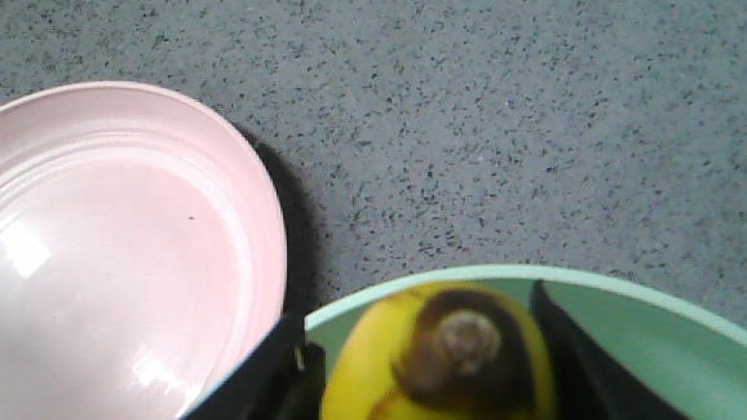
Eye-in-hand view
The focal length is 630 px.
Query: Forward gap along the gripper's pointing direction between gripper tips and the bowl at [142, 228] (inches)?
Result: About 6.2 inches, forward only.
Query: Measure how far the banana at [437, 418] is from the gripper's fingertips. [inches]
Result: Looks like 1.6 inches.
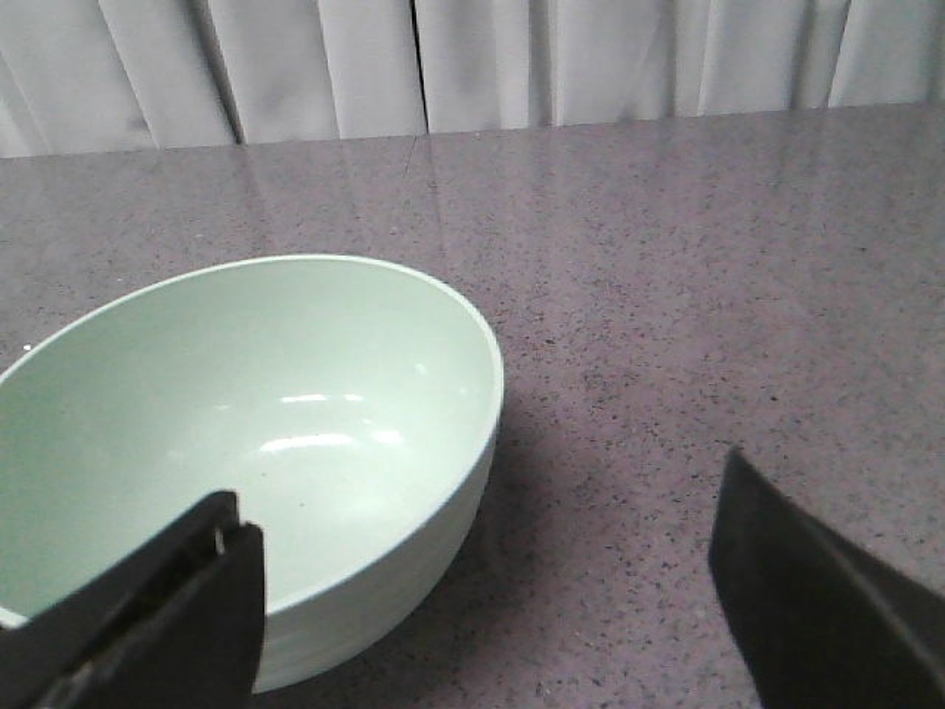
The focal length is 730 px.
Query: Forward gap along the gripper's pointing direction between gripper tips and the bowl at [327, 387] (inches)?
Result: About 9.2 inches, forward only.
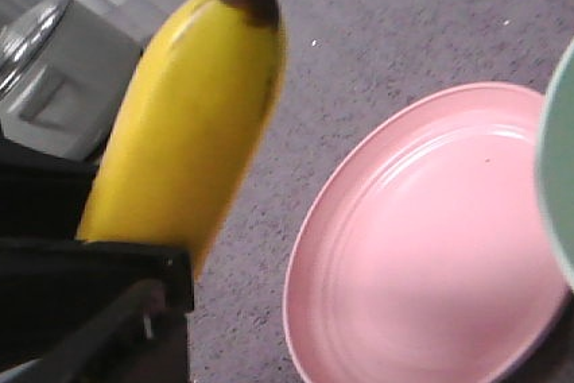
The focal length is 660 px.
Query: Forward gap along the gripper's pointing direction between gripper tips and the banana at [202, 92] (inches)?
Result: About 2.3 inches, forward only.
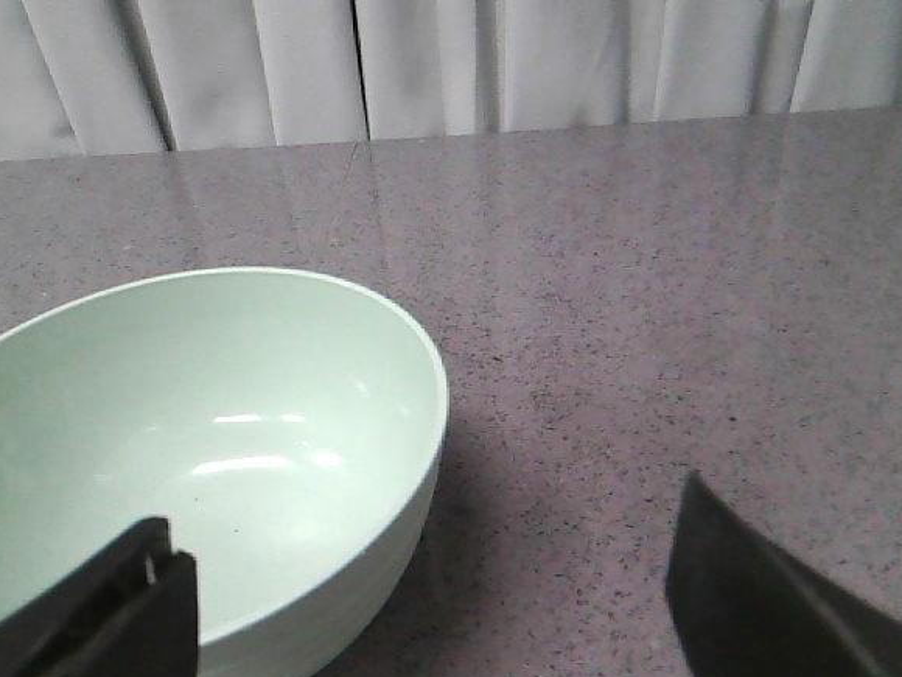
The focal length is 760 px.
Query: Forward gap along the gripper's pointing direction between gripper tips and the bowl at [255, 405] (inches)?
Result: About 9.3 inches, forward only.
